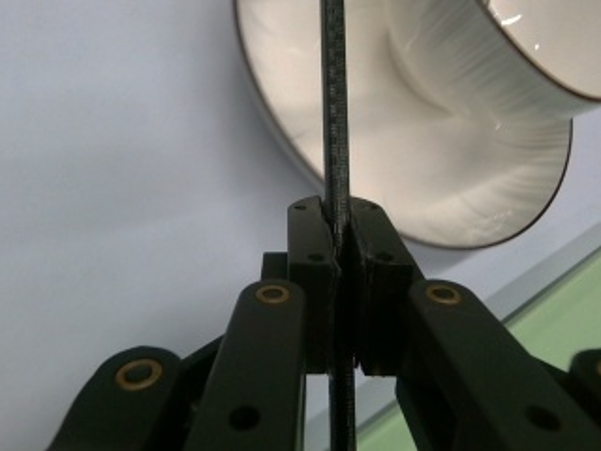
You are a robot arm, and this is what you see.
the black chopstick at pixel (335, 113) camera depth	9.4 centimetres.
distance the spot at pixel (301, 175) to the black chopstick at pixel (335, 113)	8.2 centimetres.
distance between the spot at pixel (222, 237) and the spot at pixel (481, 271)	13.3 centimetres.
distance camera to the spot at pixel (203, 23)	17.1 centimetres.
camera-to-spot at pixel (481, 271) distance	20.8 centimetres.
